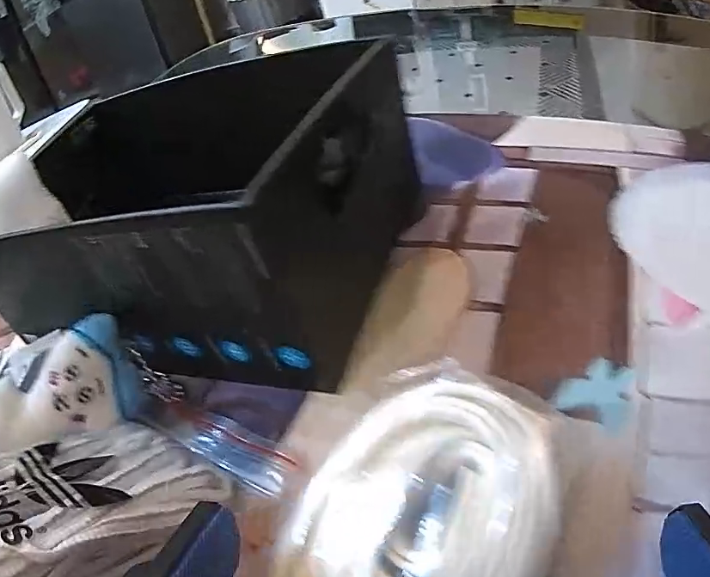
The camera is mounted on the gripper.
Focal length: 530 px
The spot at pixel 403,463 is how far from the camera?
roughly 12.7 cm

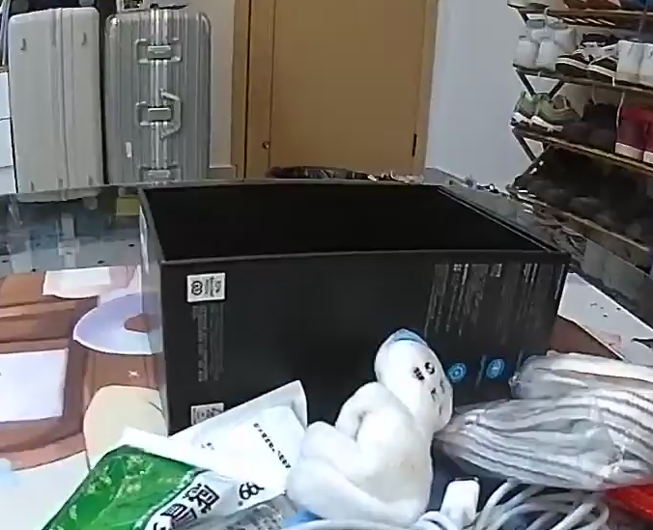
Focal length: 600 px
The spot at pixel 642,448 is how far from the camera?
roughly 14.0 cm

